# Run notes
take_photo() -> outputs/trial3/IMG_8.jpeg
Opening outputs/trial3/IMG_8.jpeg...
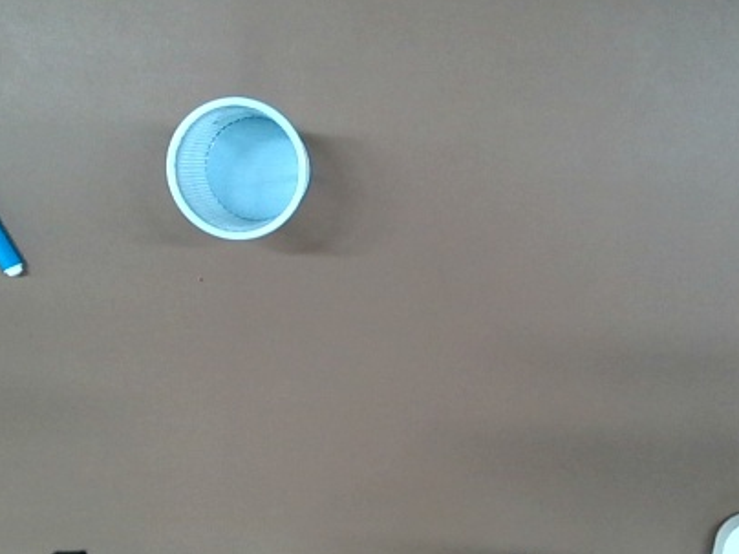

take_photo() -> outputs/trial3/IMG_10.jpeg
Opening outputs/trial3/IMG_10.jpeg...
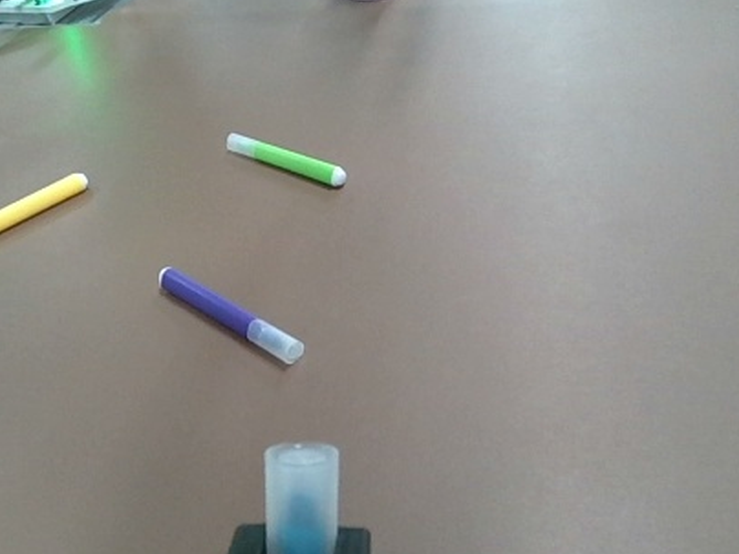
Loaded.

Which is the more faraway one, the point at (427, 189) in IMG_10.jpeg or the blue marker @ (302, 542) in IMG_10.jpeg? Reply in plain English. The point at (427, 189) in IMG_10.jpeg is further.
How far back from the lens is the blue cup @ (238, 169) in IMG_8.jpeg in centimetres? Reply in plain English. That's 54.9 cm.
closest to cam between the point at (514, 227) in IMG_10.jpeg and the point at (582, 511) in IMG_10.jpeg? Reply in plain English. Should be the point at (582, 511) in IMG_10.jpeg.
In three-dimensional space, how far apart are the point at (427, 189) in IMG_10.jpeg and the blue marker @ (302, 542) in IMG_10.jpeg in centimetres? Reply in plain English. roughly 43.3 cm
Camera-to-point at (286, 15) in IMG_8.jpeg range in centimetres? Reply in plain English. Approximately 53.5 cm.
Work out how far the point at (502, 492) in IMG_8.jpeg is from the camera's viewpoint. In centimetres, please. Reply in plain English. It's 59.1 cm away.
